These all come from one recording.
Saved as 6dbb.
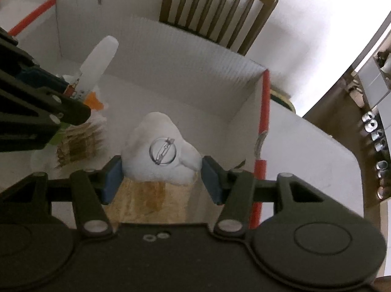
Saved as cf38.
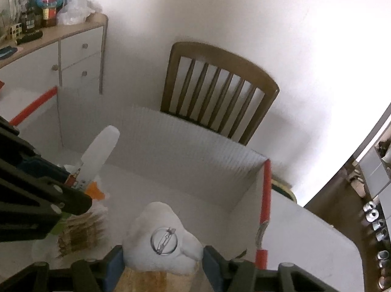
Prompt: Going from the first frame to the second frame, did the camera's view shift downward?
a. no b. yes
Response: a. no

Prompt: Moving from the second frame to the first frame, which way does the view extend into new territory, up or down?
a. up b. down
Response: b. down

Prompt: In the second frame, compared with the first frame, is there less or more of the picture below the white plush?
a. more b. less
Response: b. less

